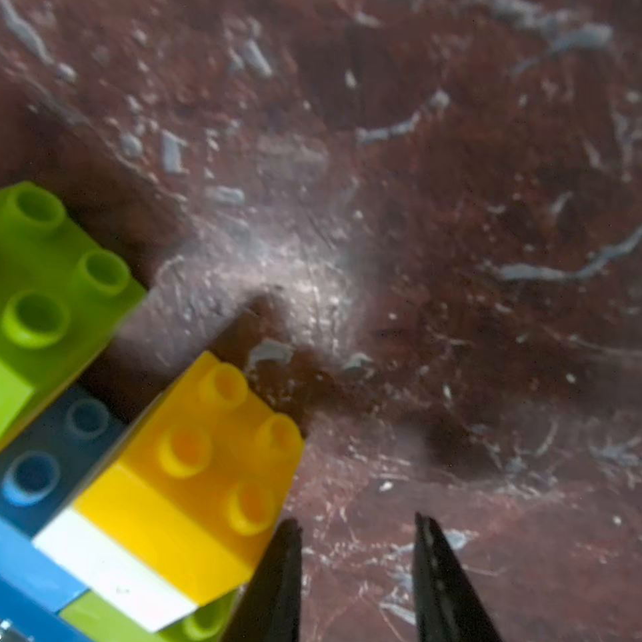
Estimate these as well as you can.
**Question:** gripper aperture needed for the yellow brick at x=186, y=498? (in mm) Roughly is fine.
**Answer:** Approximately 31 mm.

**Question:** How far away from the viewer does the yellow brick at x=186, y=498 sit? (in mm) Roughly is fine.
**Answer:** Approximately 79 mm.

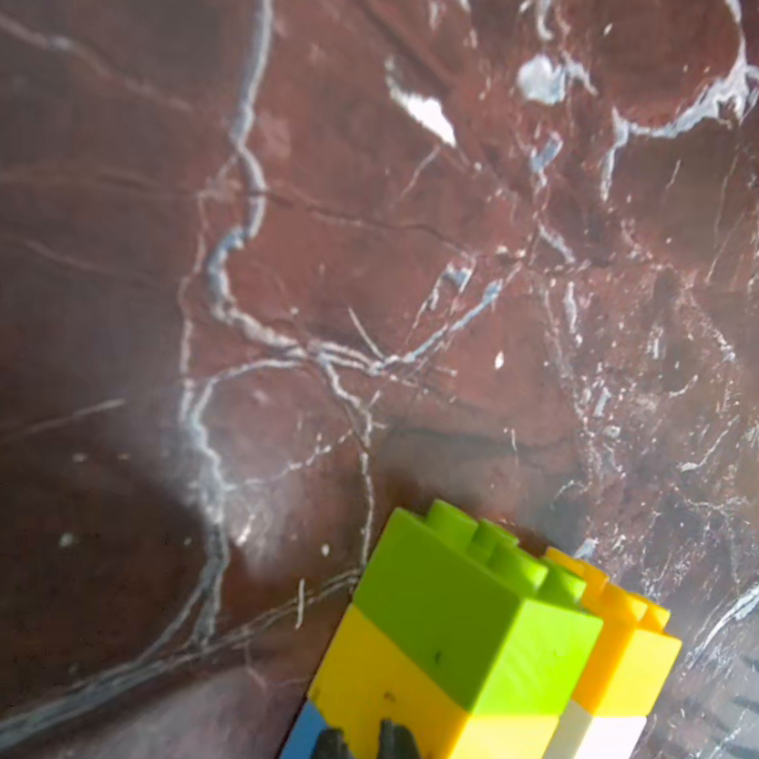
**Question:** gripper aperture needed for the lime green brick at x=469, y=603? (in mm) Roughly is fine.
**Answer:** Approximately 26 mm.

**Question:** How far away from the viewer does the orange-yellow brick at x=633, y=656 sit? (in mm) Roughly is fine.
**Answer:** Approximately 131 mm.

